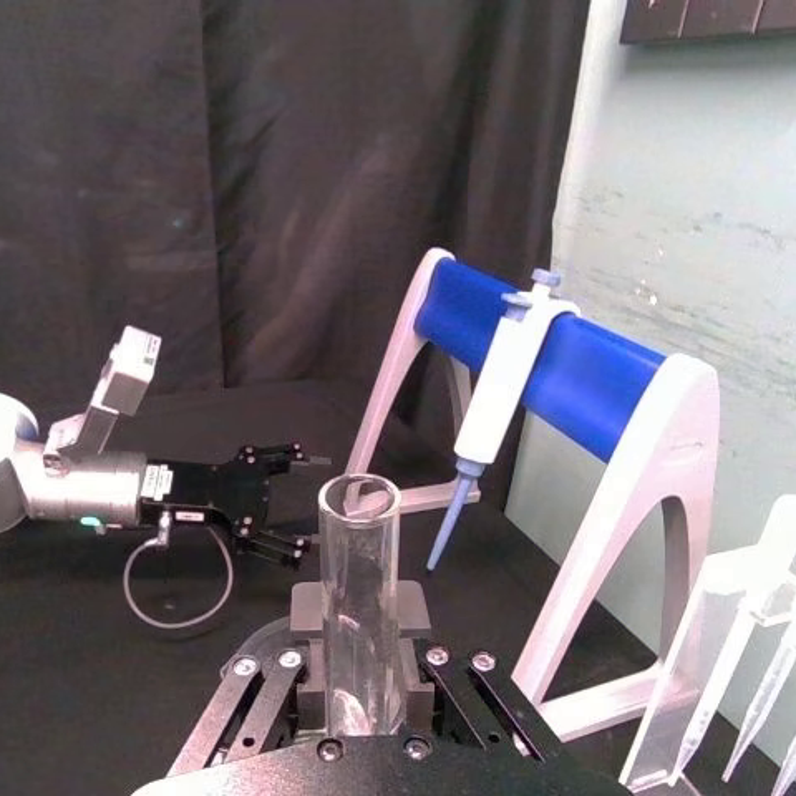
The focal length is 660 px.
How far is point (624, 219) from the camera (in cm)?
84.7
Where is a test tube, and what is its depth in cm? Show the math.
Location: (359, 645)
Edge pixels: (324, 605), (395, 604)
Span in pixels = √((395 − 324)² + (605 − 604)²) = 71 px
True span ≈ 1.5 cm
Depth = focal length × true span ÷ span in pixels = 660 × 1.5 ÷ 71 = 13.9 cm
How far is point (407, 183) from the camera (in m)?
0.894
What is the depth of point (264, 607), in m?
0.551
